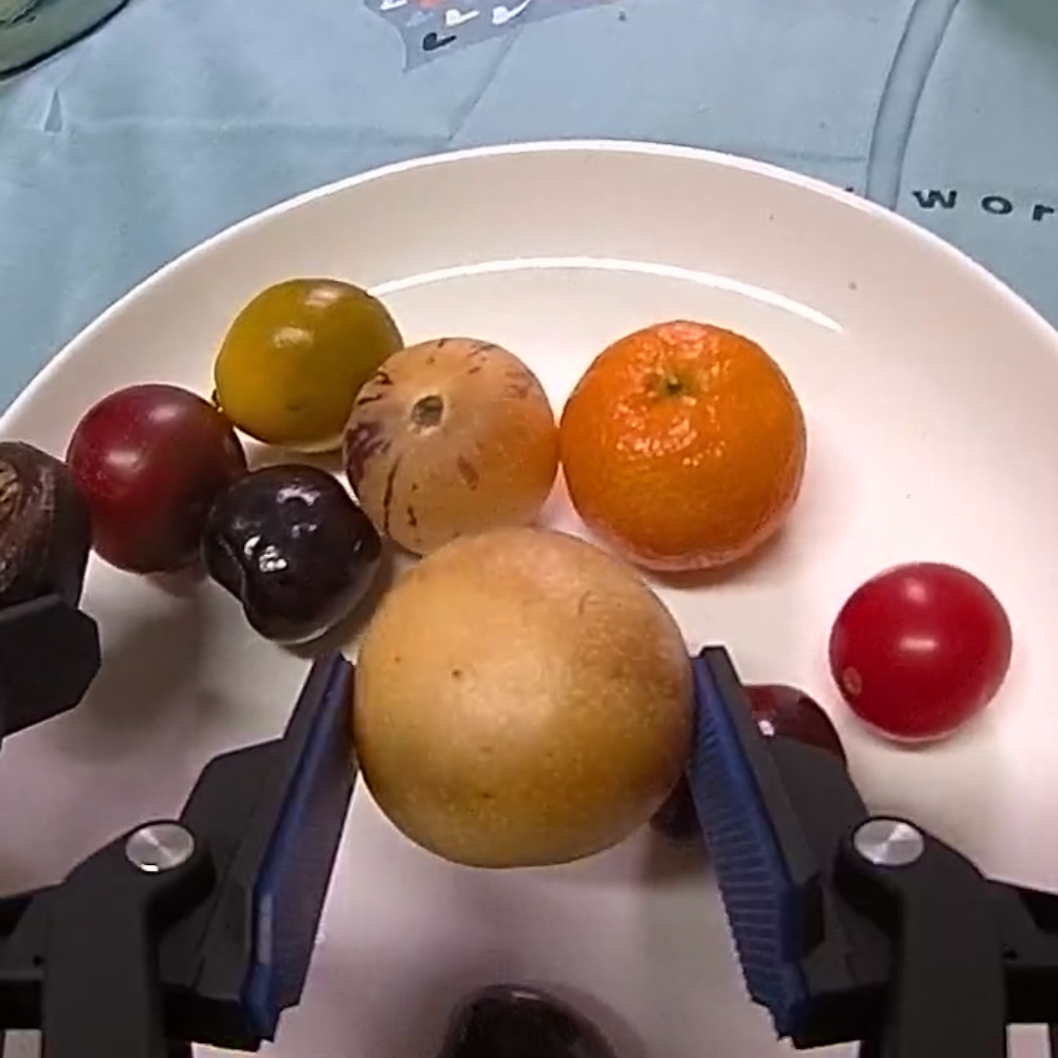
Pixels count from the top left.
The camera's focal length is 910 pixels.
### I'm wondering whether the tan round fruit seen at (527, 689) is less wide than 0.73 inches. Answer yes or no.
No

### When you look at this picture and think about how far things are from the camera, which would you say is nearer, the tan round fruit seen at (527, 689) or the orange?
The tan round fruit

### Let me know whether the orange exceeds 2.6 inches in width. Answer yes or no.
No

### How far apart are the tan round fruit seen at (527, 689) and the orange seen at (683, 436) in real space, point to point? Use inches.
2.5 inches

